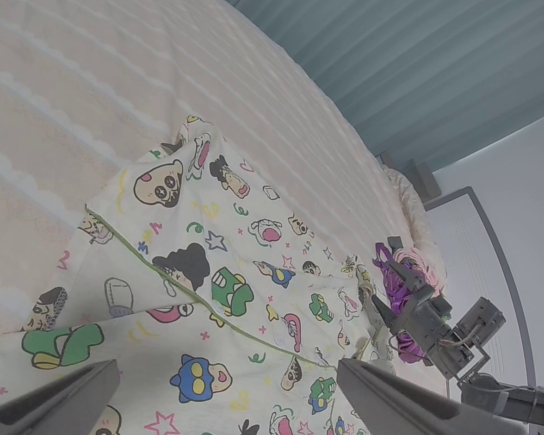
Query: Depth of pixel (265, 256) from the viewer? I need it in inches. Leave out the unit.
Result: 11.5
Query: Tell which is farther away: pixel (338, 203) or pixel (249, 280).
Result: pixel (338, 203)
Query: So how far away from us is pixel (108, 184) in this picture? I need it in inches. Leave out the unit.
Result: 6.8
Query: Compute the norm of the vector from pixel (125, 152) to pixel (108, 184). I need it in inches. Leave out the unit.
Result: 1.9
